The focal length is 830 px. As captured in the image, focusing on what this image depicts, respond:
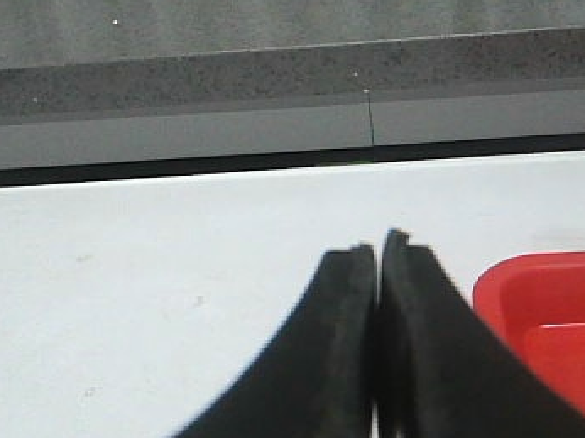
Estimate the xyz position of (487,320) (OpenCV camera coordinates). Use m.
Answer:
(0.093, 0.048, 0.398)

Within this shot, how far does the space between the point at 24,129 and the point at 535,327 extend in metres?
0.421

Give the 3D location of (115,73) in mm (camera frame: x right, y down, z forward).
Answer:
(-131, -108, 623)

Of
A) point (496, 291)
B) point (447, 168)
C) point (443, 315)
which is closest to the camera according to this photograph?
point (443, 315)

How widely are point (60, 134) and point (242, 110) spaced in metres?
0.143

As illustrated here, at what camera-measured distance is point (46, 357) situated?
477 millimetres

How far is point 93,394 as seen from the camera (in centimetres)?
44.4

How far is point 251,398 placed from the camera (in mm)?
81

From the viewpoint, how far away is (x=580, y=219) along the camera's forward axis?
1.712 feet

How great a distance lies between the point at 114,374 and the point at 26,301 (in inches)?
4.16

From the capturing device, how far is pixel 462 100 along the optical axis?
0.605m

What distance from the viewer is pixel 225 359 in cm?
45.2

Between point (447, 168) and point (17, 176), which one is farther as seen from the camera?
point (17, 176)

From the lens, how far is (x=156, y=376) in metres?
0.448

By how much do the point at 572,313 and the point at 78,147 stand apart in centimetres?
40.3

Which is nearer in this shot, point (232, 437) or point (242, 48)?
point (232, 437)

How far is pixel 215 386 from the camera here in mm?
434

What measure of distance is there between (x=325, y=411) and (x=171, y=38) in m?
0.609

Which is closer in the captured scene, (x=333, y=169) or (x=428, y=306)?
(x=428, y=306)

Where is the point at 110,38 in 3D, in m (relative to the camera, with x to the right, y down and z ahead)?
(-0.147, -0.147, 0.678)

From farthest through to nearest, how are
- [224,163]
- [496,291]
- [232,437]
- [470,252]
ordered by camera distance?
1. [224,163]
2. [470,252]
3. [496,291]
4. [232,437]

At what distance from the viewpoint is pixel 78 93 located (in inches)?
25.00

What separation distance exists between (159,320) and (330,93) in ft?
0.703
